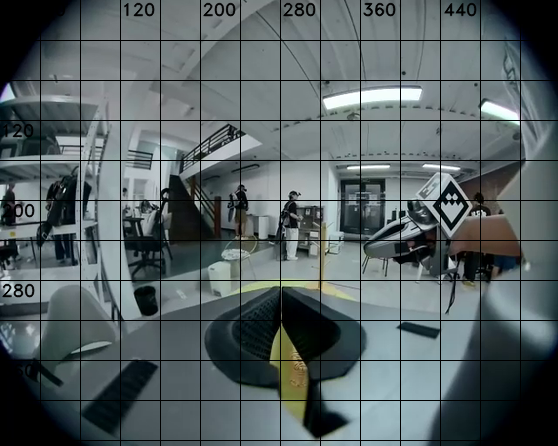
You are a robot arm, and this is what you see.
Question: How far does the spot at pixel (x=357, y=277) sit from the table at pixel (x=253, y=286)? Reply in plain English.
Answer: roughly 217 centimeters

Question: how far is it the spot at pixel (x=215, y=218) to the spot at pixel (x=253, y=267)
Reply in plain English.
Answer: It comes to 209 centimeters.

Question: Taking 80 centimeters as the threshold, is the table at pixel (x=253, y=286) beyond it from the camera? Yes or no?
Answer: No.

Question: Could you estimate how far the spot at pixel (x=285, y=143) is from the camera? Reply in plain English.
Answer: Roughly 296 centimeters.

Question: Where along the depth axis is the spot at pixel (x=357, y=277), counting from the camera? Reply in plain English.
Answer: 205 centimeters, roughly.

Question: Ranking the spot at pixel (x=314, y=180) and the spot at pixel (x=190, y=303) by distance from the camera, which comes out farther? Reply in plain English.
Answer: The spot at pixel (x=314, y=180) sits farther back.

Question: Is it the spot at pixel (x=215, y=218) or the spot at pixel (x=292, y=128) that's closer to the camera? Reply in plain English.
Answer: Pretty sure it's the spot at pixel (x=292, y=128).

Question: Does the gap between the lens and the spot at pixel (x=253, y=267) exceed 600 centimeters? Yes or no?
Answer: No.

